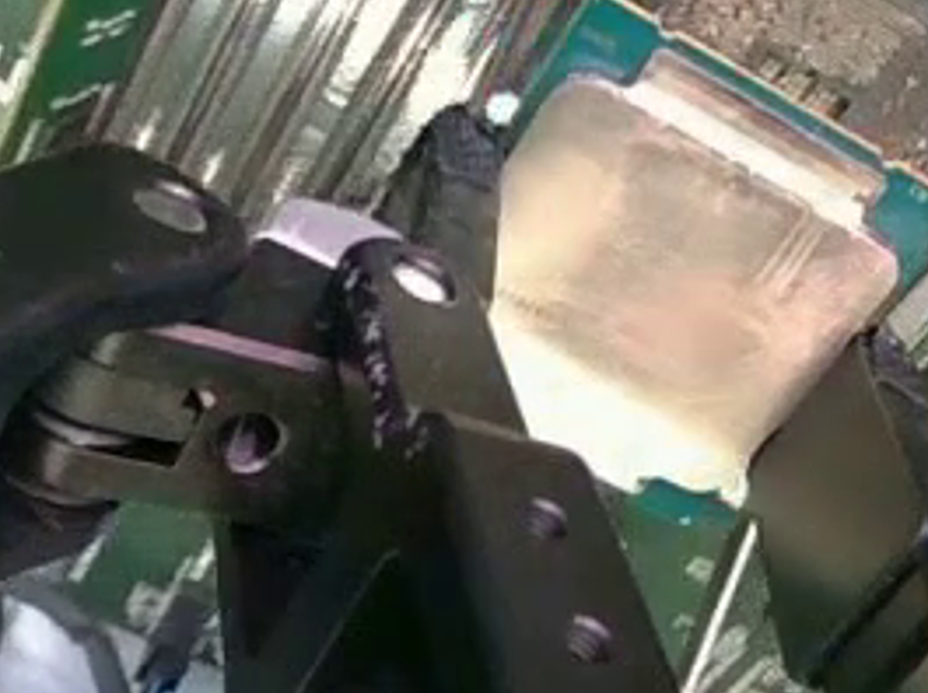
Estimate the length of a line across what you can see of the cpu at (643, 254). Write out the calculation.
Actual size ≈ 4.1 cm
Endpoints: (501, 171), (827, 363)
Size in the image = √((827 - 501)² + (363 - 171)²) = 378 px
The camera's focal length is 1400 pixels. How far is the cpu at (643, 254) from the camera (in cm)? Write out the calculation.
Distance from the camera = focal length · actual size / size in the image = 1400 · 4.1 / 378 = 15.2 cm
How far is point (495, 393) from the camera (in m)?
0.104
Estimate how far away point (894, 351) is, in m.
0.149
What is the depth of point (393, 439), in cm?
9.5
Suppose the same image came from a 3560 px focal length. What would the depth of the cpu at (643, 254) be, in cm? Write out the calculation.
Distance from the camera = focal length · actual size / size in the image = 3560 · 4.1 / 378 = 38.6 cm
